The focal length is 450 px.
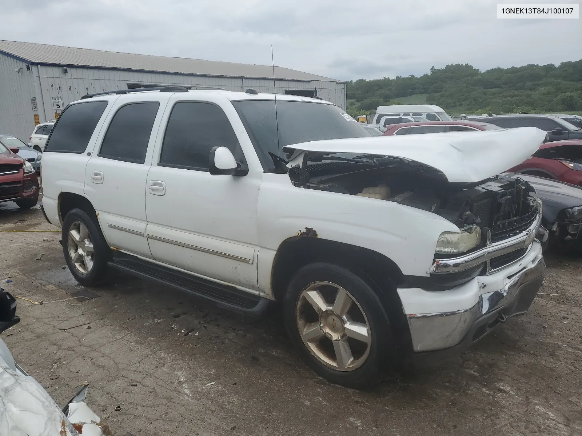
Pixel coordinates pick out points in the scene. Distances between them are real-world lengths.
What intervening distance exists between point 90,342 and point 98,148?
1.89 m

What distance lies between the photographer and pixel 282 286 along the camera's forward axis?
3195 mm

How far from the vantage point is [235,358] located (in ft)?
10.9

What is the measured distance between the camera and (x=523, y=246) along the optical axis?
9.90ft

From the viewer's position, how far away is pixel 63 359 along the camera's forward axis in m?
3.36

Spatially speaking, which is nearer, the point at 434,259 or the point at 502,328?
the point at 434,259

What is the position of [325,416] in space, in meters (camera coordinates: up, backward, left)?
(-1.16, -2.63, -0.20)

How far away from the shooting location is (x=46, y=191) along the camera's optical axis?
16.6 ft

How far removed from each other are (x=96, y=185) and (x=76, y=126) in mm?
881

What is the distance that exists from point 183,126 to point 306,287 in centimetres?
173

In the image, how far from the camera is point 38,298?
15.1 feet

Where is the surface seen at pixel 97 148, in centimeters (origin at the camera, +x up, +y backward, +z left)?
(69, -443, 190)

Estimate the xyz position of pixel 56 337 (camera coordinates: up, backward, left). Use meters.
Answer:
(-0.99, -3.72, 1.93)

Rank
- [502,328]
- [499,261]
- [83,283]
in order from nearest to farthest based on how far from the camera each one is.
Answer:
[499,261], [502,328], [83,283]

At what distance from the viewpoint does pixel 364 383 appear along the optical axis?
2.79 meters

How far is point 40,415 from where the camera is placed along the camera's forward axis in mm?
1474

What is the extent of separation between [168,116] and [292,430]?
8.65 ft

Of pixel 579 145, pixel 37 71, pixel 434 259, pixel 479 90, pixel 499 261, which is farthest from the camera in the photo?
pixel 479 90

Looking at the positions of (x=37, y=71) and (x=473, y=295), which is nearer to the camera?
(x=473, y=295)

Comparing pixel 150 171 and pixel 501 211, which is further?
pixel 150 171

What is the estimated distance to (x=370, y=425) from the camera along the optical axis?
256 centimetres

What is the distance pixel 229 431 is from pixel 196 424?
21 cm

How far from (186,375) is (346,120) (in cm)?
260
